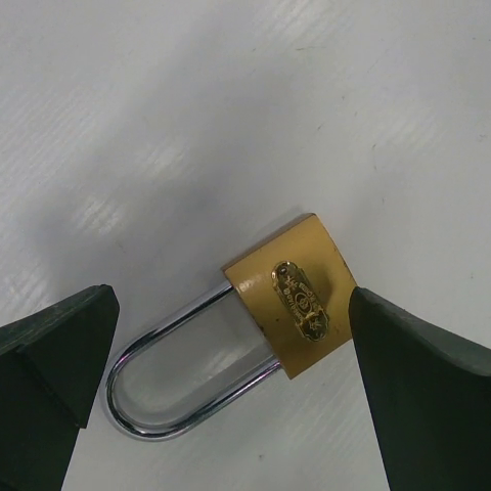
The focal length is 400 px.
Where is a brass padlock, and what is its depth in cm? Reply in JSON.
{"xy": [296, 297], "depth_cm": 16.2}
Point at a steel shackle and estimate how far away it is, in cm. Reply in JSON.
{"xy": [173, 384], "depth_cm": 17.1}
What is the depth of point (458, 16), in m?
0.181
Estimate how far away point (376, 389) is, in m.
0.120
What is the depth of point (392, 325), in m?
0.107
